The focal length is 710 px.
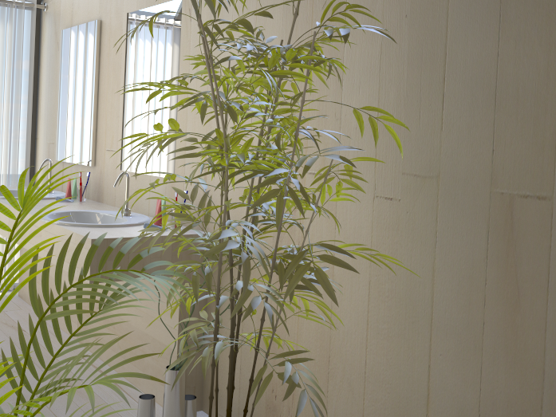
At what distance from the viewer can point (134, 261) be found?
167cm

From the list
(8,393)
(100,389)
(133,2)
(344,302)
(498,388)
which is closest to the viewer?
(8,393)

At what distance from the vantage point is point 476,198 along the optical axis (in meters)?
1.90

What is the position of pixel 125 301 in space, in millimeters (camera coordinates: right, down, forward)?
(-354, 216, 1667)

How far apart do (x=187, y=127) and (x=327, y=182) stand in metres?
1.43

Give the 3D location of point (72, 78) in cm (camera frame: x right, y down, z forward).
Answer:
(-131, -83, 445)

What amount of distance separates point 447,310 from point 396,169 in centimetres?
44

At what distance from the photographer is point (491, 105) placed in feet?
6.07

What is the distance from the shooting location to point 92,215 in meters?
3.56

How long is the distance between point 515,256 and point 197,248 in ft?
2.72

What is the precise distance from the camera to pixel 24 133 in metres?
5.01

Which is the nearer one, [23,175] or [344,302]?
[23,175]

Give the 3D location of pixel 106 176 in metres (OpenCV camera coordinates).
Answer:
(-0.98, -0.18, 4.05)

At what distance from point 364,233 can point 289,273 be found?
680mm

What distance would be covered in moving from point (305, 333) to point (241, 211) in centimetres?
60

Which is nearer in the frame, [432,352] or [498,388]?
[498,388]

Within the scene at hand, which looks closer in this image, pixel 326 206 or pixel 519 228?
pixel 519 228

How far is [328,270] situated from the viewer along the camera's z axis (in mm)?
2426

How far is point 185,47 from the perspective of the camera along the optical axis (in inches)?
128

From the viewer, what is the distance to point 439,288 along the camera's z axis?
2.02m

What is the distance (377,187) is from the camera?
2217 mm

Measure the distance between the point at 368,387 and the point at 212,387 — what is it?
625 millimetres

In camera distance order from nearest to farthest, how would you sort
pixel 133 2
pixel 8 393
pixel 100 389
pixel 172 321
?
pixel 8 393, pixel 172 321, pixel 100 389, pixel 133 2
